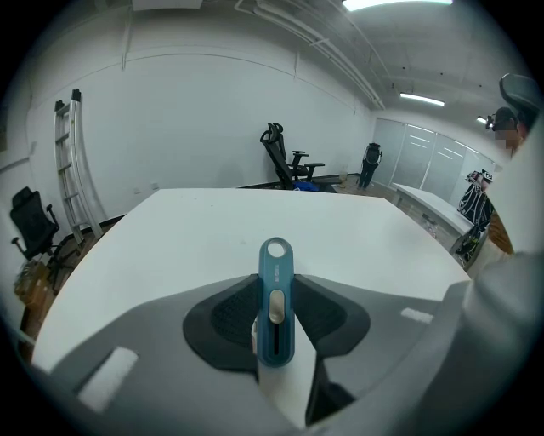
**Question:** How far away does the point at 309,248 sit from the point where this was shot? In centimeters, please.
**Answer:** 20.0 cm.

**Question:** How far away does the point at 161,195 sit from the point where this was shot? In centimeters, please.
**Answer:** 29.7 cm.

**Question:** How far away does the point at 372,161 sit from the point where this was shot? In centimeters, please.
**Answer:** 250.3 cm.

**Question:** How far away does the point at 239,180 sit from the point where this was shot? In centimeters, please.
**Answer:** 197.3 cm.

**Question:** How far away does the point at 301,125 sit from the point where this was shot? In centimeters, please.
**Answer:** 206.0 cm.

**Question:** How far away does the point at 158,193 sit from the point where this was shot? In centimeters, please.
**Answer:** 30.6 cm.

